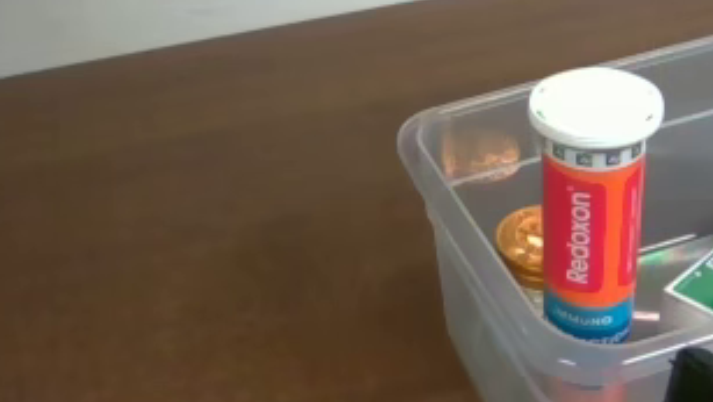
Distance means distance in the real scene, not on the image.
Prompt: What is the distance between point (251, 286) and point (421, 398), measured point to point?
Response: Somewhere around 4.1 inches.

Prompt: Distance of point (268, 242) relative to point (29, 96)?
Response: That's roughly 11.4 inches.

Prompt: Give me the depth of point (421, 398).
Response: It's roughly 12.3 inches from the lens.

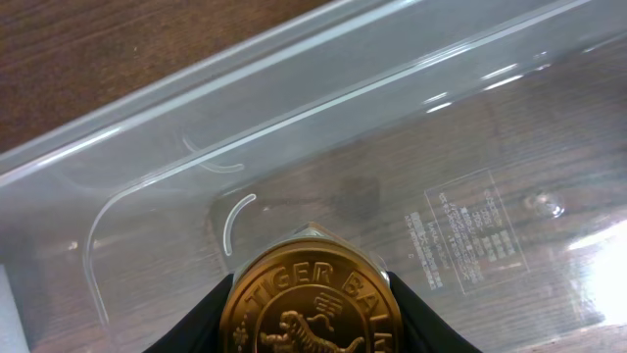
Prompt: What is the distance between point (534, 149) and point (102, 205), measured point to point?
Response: Somewhere around 8.2 inches.

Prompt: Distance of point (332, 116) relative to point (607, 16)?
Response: That's roughly 5.0 inches.

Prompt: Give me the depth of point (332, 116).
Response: It's roughly 5.9 inches from the lens.

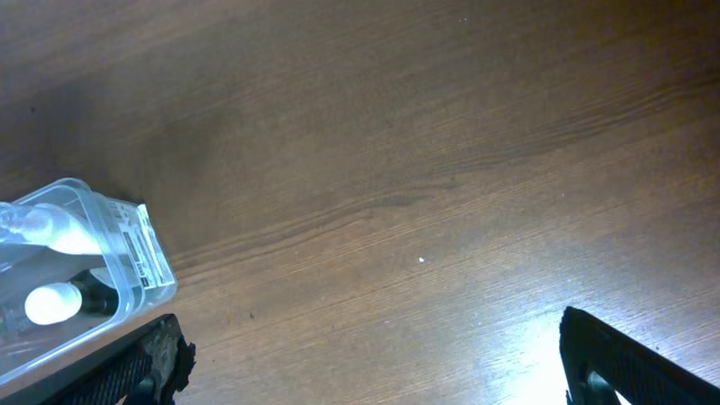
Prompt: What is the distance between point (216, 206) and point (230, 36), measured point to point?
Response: Somewhere around 7.8 inches.

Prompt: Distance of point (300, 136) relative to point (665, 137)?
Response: That's roughly 15.4 inches.

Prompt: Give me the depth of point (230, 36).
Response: It's roughly 16.7 inches from the lens.

